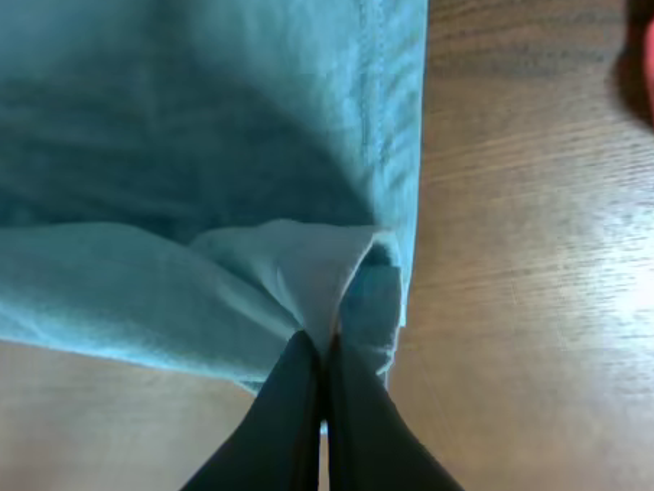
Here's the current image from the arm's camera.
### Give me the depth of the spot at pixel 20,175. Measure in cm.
20.4

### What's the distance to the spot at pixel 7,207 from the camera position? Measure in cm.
21.2

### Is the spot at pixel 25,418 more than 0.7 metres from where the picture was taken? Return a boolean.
False

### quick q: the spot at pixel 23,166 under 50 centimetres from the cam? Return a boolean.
True

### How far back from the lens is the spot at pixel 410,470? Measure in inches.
2.2

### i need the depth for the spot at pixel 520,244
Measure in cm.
18.3

